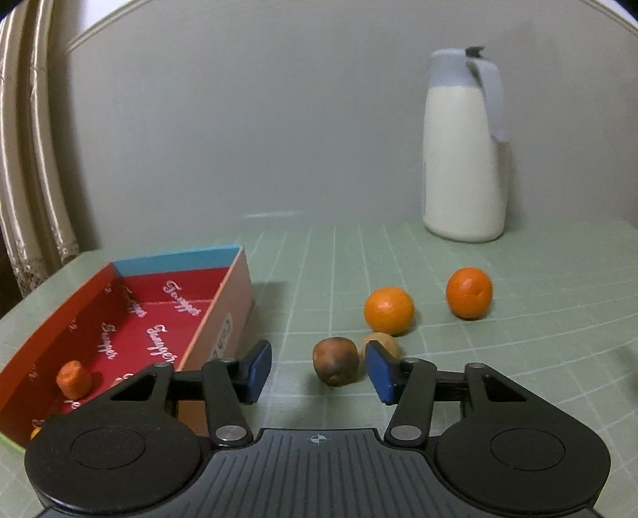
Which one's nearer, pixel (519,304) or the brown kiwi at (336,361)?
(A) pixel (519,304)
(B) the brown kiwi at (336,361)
B

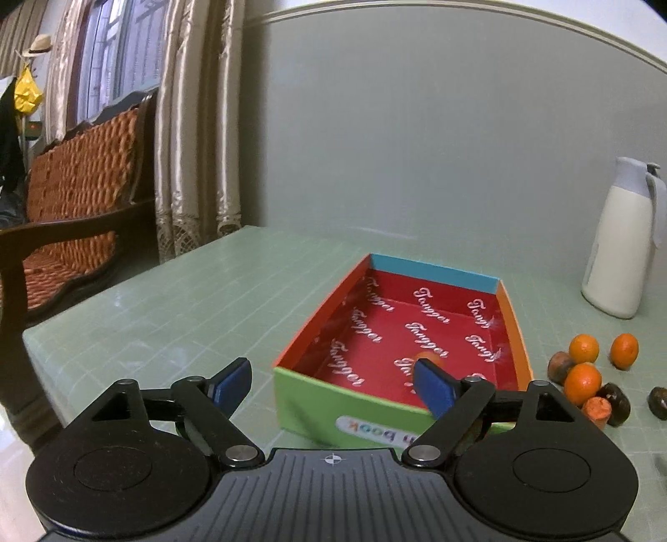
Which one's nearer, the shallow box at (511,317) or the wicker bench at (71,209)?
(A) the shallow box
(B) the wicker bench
A

